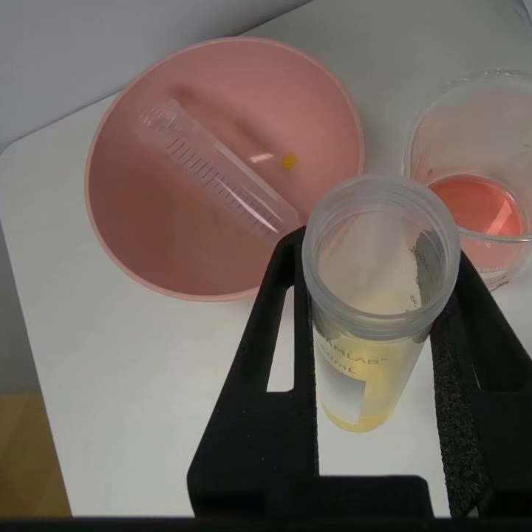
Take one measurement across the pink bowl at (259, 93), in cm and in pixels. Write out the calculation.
True size ≈ 14.7 cm
Edges: (121, 268), (307, 56)
Apparent size = √((307 − 121)² + (268 − 56)²) = 282 px
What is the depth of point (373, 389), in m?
0.131
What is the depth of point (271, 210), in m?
0.285
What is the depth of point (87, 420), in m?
0.300
